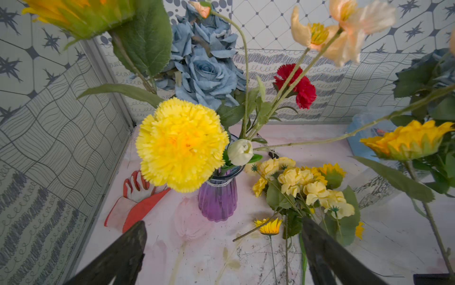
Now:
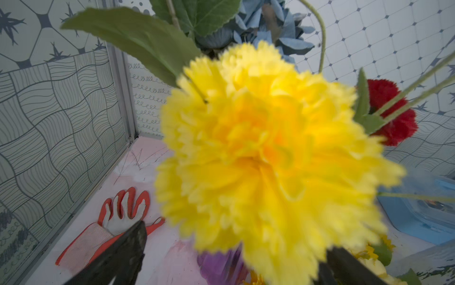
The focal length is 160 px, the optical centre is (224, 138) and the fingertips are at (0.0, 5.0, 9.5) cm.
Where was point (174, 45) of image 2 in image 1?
[137, 92]
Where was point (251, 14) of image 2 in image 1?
[184, 46]
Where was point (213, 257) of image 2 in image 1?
[208, 202]
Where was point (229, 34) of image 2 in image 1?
[173, 64]
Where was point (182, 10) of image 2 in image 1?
[138, 58]
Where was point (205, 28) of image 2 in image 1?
[154, 70]
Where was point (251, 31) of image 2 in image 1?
[188, 56]
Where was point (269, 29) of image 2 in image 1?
[202, 47]
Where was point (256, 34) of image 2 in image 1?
[194, 53]
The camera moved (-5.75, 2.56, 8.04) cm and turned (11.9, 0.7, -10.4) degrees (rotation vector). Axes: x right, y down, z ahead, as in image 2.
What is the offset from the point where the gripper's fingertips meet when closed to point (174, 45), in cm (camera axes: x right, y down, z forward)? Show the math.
In image 1: (137, 92)
Lens distortion: small
Without the rotation = (137, 92) rotated by (-11.9, -0.7, 10.4) degrees = (145, 112)
Shift in y = 112 - 45 = 67 px
Pixels from centre = 112 - 138 = -26 px
Depth = (focal length * move down - pixels from centre * move ahead) / shift = (160 * 2.56 - (-26) * 8.04) / 67 = (409.6 - (-209.04)) / 67 = 618.64 / 67 = 9.2 cm
Right of the camera ≈ -2.9 cm
Down from the camera ≈ -5.0 cm
From the fingertips = (right, down, depth) - fingertips = (-2.9, -5.0, 9.2) - (0.0, 5.0, 9.5) = (-2.9, -10.0, -0.3) cm
Between the fingers? no
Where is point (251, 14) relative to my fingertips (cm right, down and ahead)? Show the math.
In image 1: (184, 46)
Lens distortion: small
Without the rotation = (184, 46) rotated by (-11.9, -0.7, 10.4) degrees = (199, 81)
Shift in y = 81 - 14 = 67 px
Pixels from centre = 81 - 138 = -57 px
Depth = (focal length * move down - pixels from centre * move ahead) / shift = (160 * 2.56 - (-57) * 8.04) / 67 = (409.6 - (-458.28)) / 67 = 867.88 / 67 = 13.0 cm
Right of the camera ≈ 2.2 cm
Down from the camera ≈ -9.5 cm
From the fingertips = (right, down, depth) - fingertips = (2.2, -9.5, 13.0) - (0.0, 5.0, 9.5) = (2.2, -14.5, 3.5) cm
Between the fingers? no
